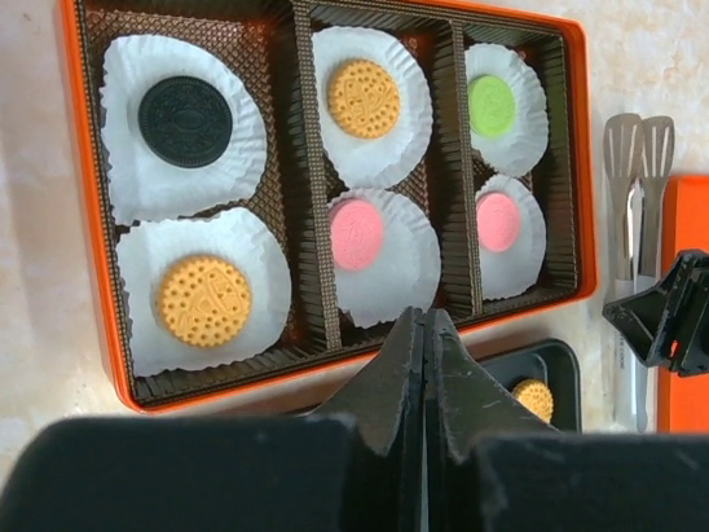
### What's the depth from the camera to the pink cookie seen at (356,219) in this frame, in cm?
Close to 34.5 centimetres.

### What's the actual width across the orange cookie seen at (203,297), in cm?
I'd say 4.7 centimetres.

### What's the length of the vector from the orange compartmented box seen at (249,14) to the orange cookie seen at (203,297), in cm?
Looks like 15.4 centimetres.

